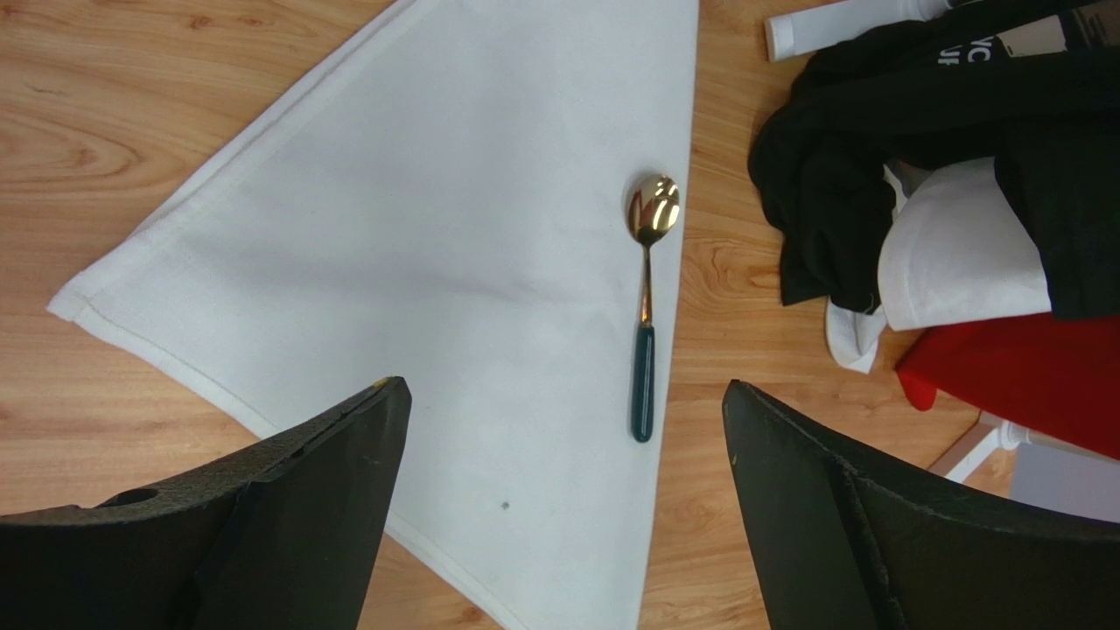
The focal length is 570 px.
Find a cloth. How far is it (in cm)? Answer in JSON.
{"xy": [395, 239], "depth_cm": 31.0}
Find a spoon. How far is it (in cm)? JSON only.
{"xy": [654, 202], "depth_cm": 38.1}
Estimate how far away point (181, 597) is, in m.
0.06
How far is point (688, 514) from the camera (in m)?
0.46
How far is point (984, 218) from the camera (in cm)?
34.9
